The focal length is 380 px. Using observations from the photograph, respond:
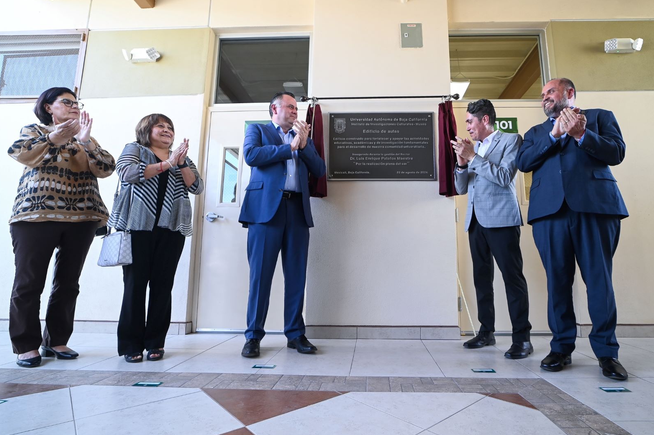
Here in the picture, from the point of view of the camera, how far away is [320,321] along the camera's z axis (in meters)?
3.02

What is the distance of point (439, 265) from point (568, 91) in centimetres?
153

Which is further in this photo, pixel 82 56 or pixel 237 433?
pixel 82 56

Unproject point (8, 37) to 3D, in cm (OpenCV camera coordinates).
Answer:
(-311, -177, 388)

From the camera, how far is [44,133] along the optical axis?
85.7 inches

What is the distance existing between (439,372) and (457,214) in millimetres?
1639

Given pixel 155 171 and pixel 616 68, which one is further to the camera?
pixel 616 68

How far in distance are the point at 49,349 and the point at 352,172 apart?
2255 mm

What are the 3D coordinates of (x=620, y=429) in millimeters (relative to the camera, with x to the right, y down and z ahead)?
(912, 657, 1171)

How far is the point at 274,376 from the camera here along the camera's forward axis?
1.84 meters

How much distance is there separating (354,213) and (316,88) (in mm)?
1123

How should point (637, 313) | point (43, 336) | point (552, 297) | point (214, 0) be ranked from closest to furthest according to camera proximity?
point (552, 297), point (43, 336), point (637, 313), point (214, 0)

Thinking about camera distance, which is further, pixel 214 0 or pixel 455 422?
pixel 214 0

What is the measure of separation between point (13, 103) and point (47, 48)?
2.03ft

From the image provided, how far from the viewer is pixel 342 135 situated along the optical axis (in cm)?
320

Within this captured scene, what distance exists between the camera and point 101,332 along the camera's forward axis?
328cm

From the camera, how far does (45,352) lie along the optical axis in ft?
7.55

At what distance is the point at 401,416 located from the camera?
130 cm

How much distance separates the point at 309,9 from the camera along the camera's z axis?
3534 mm

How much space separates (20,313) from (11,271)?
1.69m

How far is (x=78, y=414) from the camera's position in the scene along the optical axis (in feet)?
4.51

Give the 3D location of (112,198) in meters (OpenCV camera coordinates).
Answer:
(-1.84, -0.17, 3.42)

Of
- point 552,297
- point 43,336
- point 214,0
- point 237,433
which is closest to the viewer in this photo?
point 237,433
